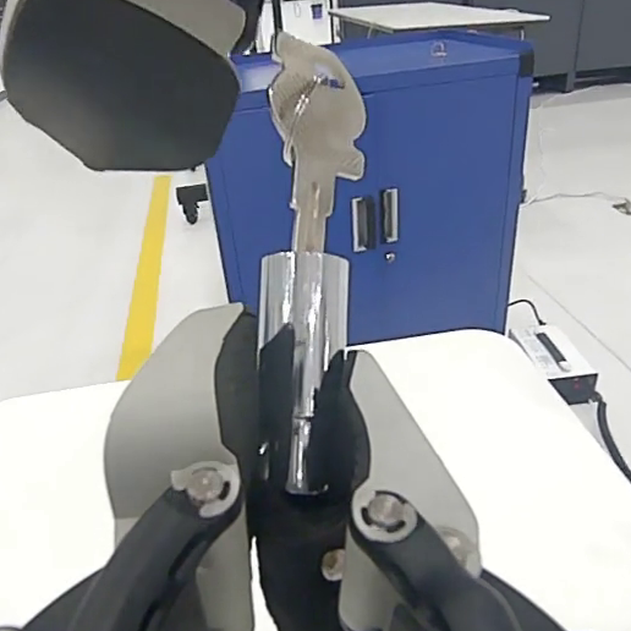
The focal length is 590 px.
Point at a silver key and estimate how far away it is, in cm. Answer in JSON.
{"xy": [316, 99], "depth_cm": 12.5}
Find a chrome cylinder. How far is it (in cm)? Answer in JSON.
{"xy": [300, 284], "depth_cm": 12.0}
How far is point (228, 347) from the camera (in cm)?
11.4
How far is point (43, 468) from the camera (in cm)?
55.0
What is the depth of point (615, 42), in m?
4.128
